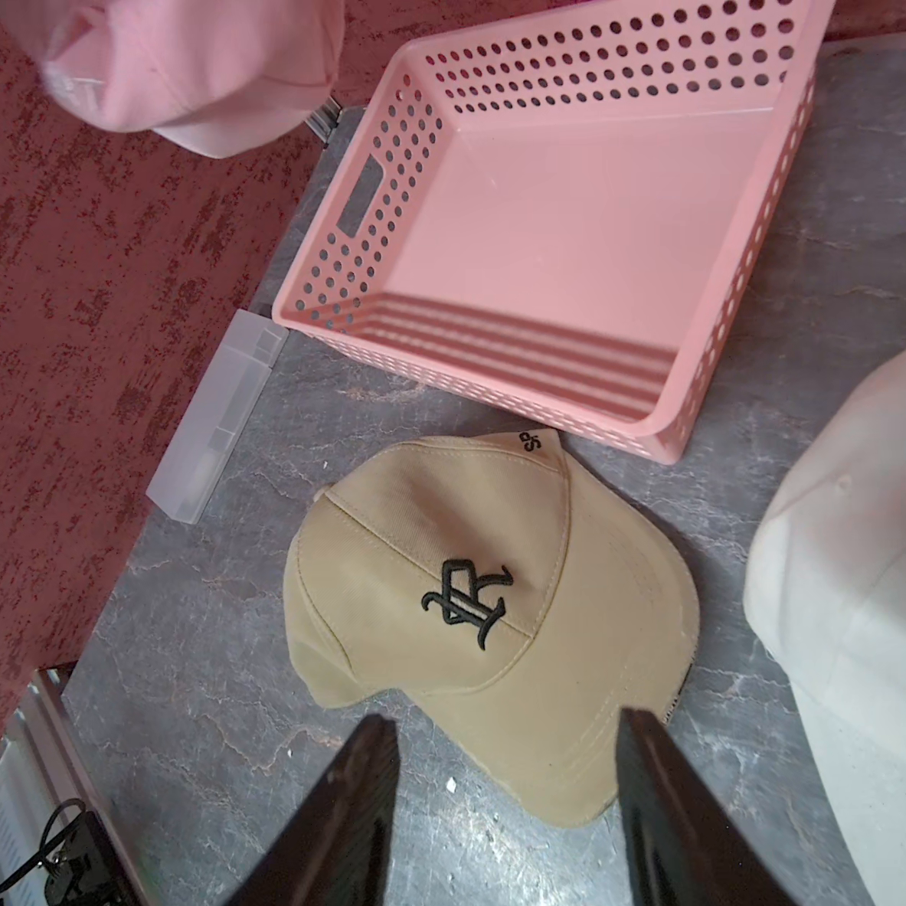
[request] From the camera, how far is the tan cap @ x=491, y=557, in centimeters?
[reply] 28.5 cm
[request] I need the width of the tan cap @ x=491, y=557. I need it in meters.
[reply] 0.218 m
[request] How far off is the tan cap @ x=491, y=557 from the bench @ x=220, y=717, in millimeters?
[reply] 312 mm
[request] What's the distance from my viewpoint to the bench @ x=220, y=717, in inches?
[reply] 17.0 in
